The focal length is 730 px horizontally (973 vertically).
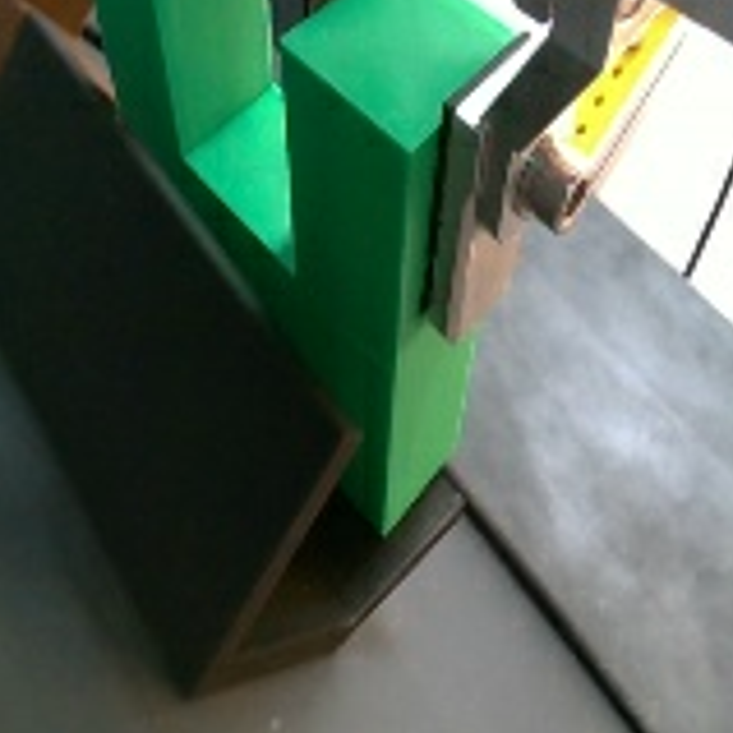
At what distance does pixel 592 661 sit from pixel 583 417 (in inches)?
3.96

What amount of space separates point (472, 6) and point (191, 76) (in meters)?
0.07

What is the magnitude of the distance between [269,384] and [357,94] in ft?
0.14

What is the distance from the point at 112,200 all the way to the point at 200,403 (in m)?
0.04

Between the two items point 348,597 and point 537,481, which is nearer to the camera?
point 348,597

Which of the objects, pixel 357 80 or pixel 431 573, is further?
pixel 431 573

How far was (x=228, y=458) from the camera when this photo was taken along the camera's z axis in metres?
0.13

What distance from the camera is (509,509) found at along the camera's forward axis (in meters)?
0.35

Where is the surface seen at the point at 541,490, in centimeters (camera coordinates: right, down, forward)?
(8.6, 4.6, 35.6)

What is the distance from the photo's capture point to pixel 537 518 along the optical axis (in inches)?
13.71

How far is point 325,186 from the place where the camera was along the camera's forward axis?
129mm

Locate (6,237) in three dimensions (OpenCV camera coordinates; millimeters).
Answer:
(-85, -23, 167)

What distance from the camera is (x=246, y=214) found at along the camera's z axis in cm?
16.4

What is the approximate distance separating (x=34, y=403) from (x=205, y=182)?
54 millimetres

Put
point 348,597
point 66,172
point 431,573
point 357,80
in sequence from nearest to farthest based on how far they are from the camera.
point 357,80, point 66,172, point 348,597, point 431,573

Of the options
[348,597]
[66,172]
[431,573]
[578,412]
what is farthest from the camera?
[578,412]

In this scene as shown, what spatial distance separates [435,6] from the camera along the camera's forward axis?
0.13 metres

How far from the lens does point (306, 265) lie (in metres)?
0.15

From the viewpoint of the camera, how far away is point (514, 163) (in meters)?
0.11

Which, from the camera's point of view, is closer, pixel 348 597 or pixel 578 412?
pixel 348 597

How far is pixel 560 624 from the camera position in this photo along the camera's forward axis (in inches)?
12.92

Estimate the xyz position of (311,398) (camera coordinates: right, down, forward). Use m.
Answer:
(-0.010, 0.004, 0.125)
